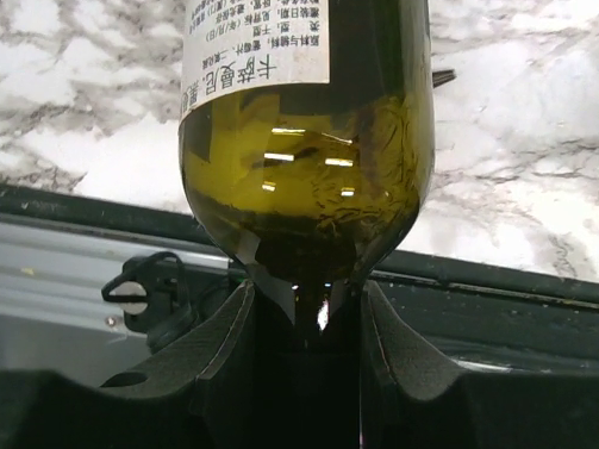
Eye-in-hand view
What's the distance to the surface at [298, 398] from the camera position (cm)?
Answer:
approx. 11.6 centimetres
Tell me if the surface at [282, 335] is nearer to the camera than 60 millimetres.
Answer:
nope
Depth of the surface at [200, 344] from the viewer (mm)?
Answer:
approx. 93 millimetres
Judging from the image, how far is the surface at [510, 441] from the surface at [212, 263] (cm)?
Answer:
approx. 37.5 centimetres
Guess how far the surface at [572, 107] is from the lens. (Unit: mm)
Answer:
approx. 309 millimetres
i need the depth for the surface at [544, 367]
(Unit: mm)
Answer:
approx. 373 millimetres
